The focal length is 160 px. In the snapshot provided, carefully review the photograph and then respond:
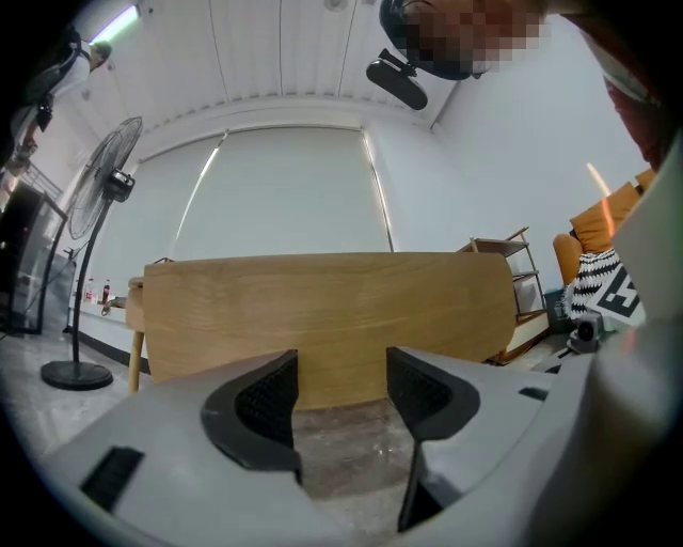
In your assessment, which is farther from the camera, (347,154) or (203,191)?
(347,154)

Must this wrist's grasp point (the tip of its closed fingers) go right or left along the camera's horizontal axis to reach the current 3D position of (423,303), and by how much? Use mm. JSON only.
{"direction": "right", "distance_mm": 51}

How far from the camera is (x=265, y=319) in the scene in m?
0.096

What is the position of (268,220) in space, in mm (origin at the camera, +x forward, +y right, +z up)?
(1143, -567, 416)

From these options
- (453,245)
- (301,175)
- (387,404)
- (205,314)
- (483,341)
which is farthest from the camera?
(301,175)

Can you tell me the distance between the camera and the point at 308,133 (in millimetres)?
1541

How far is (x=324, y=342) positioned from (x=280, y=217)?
126.1 centimetres

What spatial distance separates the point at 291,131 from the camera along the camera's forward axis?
1.519 m

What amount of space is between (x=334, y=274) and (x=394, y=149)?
6.109 ft

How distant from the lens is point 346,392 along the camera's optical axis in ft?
0.310

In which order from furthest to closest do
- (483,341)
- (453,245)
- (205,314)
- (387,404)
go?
1. (453,245)
2. (387,404)
3. (483,341)
4. (205,314)

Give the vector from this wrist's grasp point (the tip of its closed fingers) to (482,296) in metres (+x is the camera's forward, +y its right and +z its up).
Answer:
(0.008, 0.119, 0.034)

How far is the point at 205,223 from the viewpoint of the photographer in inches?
41.93

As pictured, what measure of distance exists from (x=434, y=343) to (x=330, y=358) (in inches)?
3.08

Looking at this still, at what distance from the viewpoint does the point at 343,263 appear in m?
0.106

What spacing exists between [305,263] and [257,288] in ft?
0.119

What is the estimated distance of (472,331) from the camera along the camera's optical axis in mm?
112

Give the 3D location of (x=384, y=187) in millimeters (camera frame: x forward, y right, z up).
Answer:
(1294, 375, 769)

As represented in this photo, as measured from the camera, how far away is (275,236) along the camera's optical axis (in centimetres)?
111.5

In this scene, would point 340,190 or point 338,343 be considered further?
point 340,190

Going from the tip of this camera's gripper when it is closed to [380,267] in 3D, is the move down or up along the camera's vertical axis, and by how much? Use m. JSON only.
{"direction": "up", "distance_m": 0.058}

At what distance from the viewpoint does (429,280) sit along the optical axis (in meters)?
0.113

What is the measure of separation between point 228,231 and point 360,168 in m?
1.337

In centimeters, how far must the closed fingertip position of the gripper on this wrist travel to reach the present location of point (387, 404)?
63.3

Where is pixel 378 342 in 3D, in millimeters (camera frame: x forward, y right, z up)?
(102, 24, -45)

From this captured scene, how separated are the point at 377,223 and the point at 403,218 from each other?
0.240 m

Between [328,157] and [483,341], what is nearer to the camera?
[483,341]
